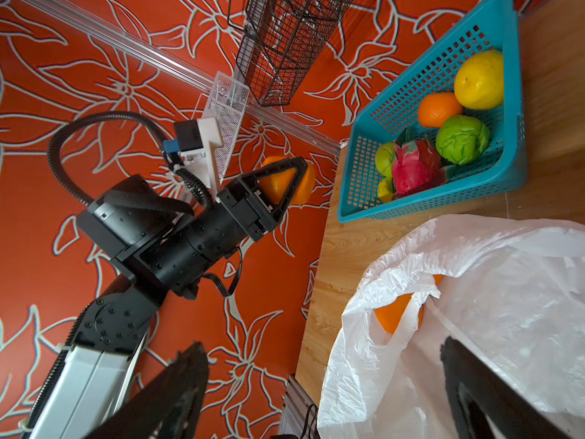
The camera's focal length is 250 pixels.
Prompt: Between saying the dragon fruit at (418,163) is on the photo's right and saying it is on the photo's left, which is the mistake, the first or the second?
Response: the second

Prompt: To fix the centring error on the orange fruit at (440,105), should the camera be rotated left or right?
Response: right

